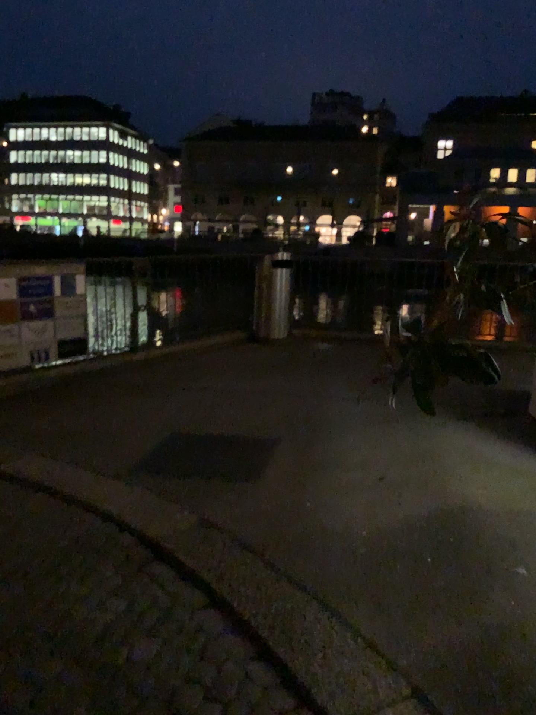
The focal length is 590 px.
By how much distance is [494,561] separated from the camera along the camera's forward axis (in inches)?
101

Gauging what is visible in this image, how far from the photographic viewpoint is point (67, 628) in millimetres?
2160

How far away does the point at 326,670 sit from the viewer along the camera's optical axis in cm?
195

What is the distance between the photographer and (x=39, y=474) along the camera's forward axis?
3.59 metres

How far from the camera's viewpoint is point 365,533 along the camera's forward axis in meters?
2.86

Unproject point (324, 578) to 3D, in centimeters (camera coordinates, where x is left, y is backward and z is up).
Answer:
(-24, -248, -95)

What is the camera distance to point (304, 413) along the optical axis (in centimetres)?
481

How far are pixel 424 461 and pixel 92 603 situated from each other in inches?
87.4

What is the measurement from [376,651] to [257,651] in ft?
1.36

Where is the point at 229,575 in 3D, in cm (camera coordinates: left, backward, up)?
(16, -253, -96)

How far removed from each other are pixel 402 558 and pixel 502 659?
67 centimetres

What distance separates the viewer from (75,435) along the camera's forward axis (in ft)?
13.9

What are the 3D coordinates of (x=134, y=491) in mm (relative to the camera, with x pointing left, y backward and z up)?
(751, -3355, -801)

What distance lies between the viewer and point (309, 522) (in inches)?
117

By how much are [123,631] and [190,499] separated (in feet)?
3.64

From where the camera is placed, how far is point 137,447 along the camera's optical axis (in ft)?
13.3

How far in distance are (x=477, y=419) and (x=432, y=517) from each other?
1728 millimetres
